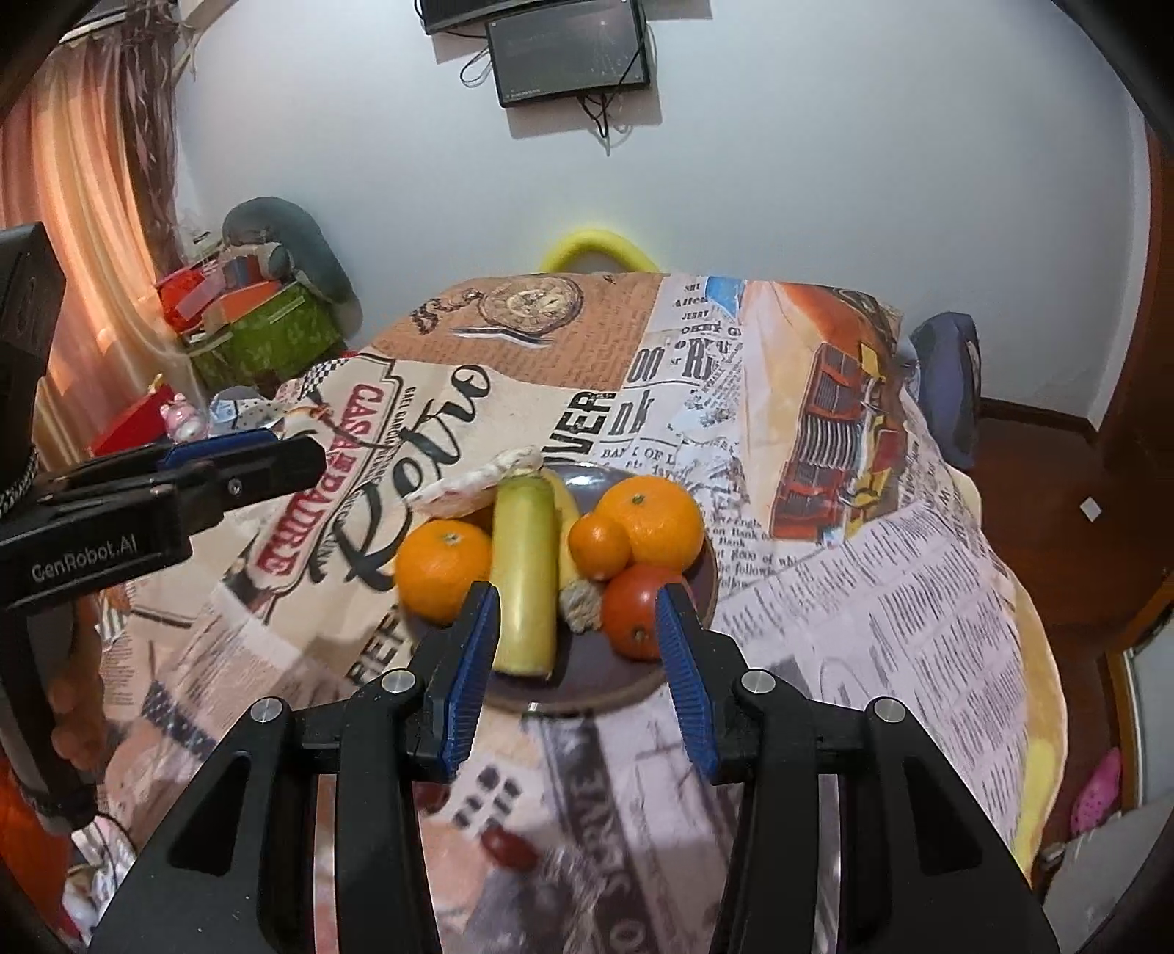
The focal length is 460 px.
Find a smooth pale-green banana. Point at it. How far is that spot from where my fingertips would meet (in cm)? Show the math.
Where the fingertips would meet: at (577, 611), depth ≈ 12.9 cm
Smooth pale-green banana: at (523, 580), depth ≈ 22.2 cm
Ahead = object depth - fingertip depth = 22.2 - 12.9 = 9.3 cm
Right of the fingertips ≈ -2.6 cm
Down from the fingertips ≈ 1.1 cm
Total distance = √(ahead² + right² + down²) = √(9.3² + (-2.6)² + 1.1²) = 9.7 cm
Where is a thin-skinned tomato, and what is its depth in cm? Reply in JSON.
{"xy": [637, 613], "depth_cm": 20.8}
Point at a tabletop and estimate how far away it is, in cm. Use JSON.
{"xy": [844, 588], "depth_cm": 23.6}
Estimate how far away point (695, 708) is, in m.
0.077
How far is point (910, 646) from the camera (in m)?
0.197
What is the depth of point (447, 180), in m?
1.090
